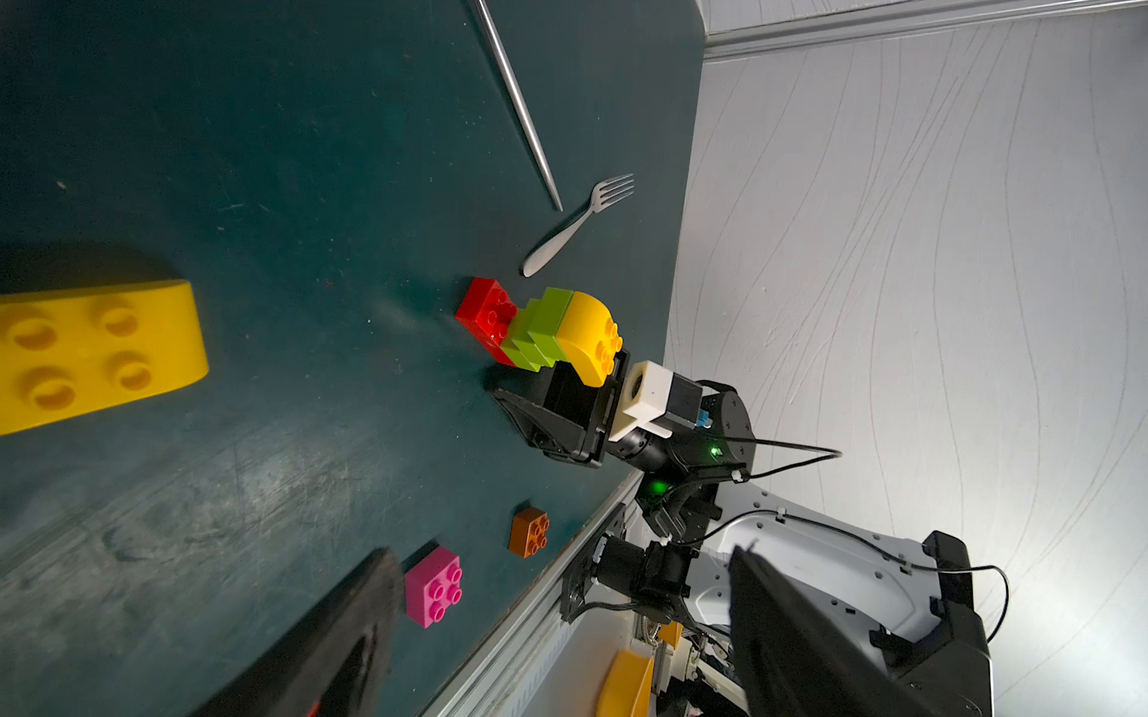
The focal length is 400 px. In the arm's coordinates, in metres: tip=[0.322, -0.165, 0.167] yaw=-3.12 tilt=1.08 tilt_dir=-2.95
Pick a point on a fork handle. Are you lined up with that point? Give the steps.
Fork handle: pixel (552, 247)
Spot straight below the gripper: (235, 418)
Offset right in the picture ≈ 0.248 m
Offset up in the picture ≈ 0.044 m
Picture right, in the arm's axes = (cos(yaw), sin(yaw)) = (cos(-3.12), sin(-3.12)) = (-1.000, -0.022)
Picture up, in the arm's axes = (-sin(yaw), cos(yaw)) = (0.022, -1.000)
Move = offset right × picture right + offset up × picture up = 0.248 × (-1.000, -0.022) + 0.044 × (0.022, -1.000) = (-0.247, -0.049) m
New position = tip + move = (0.322, -0.165) + (-0.247, -0.049) = (0.075, -0.214) m
Length of the move = √((-0.247)² + (-0.049)²) = 0.252 m
Lined up (within 0.02 m)? 0.252 ≥ 0.02, so no
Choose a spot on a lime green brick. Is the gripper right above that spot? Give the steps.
Lime green brick: pixel (544, 324)
Spot straight below the gripper: (235, 418)
Offset right in the picture ≈ 0.133 m
Offset up in the picture ≈ 0.014 m
Picture right, in the arm's axes = (cos(yaw), sin(yaw)) = (cos(-3.12), sin(-3.12)) = (-1.000, -0.022)
Picture up, in the arm's axes = (-sin(yaw), cos(yaw)) = (0.022, -1.000)
Move = offset right × picture right + offset up × picture up = 0.133 × (-1.000, -0.022) + 0.014 × (0.022, -1.000) = (-0.133, -0.017) m
New position = tip + move = (0.322, -0.165) + (-0.133, -0.017) = (0.189, -0.182) m
Length of the move = √((-0.133)² + (-0.017)²) = 0.134 m
Lined up (within 0.02 m)? 0.134 ≥ 0.02, so no
